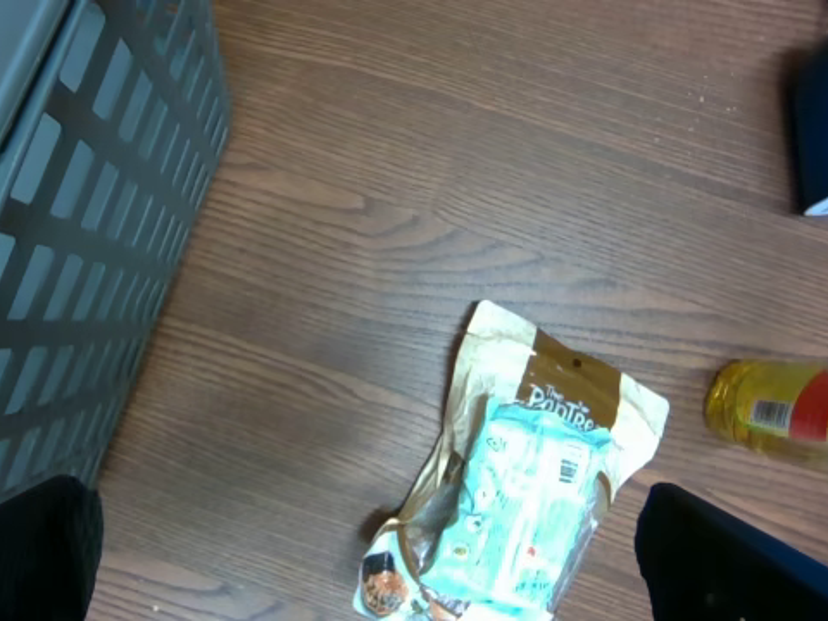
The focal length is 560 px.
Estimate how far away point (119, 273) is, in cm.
27.5
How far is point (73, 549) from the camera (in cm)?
9.0
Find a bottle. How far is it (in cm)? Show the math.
Position in the image: (815, 414)
Endpoints: (804, 464), (814, 364)
Span in pixels = √((814 - 804)² + (464 - 364)²) = 100 px
True span ≈ 6.0 cm
Distance from the camera = focal length · true span / span in pixels = 560 · 6.0 / 100 = 33.6 cm
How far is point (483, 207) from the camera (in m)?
0.400
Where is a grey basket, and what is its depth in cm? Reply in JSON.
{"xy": [18, 119], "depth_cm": 13.9}
